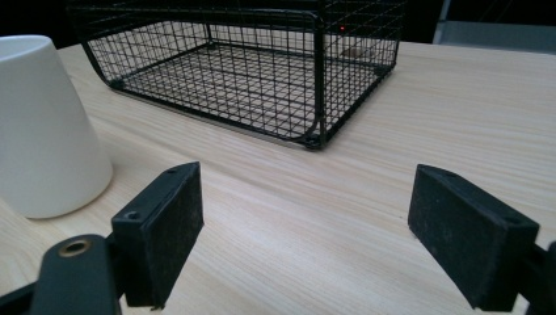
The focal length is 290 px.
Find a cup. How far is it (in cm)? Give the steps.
Pixel: (54, 160)
Endpoints: (56, 50), (56, 215)
Span in the image = 215 - 50 = 165 px
Physical span ≈ 10.5 cm
Depth = focal length · physical span / span in the image = 290 · 10.5 / 165 = 18.5 cm
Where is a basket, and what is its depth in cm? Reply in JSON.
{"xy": [270, 66], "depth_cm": 40.4}
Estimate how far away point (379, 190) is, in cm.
19.7
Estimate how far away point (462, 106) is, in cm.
28.1
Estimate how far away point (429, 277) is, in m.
0.15
